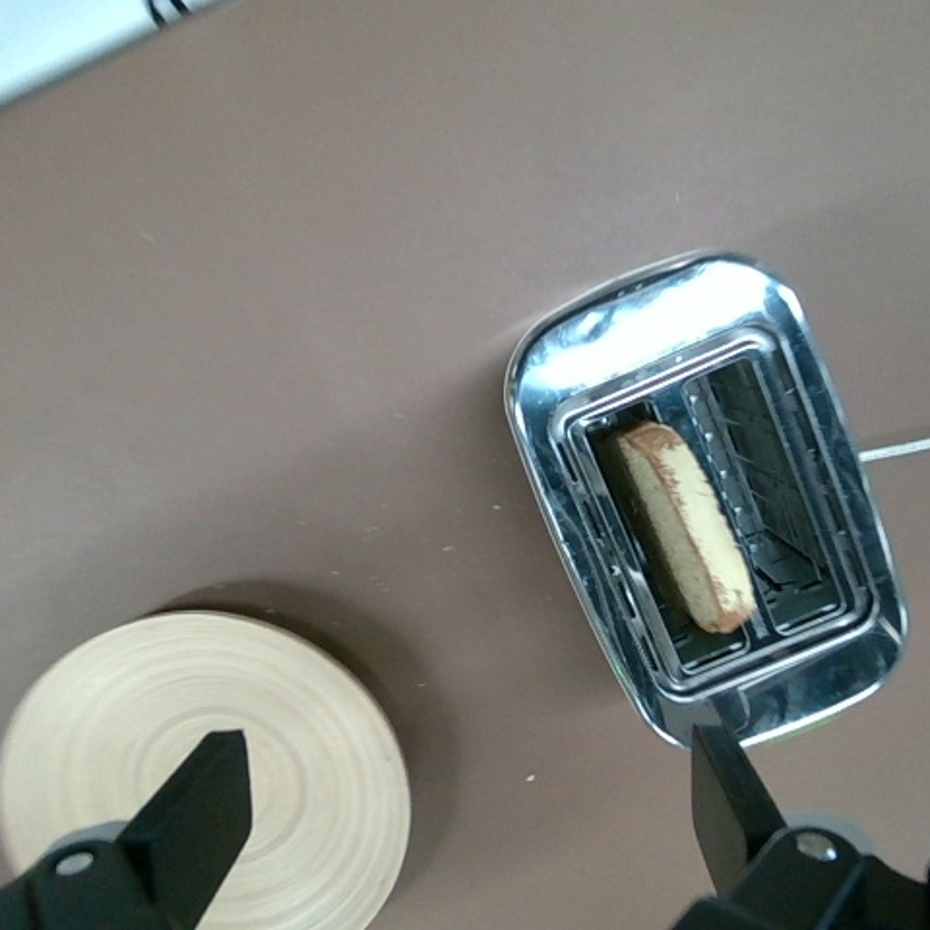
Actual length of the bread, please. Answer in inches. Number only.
4.3
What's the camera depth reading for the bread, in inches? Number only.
14.2
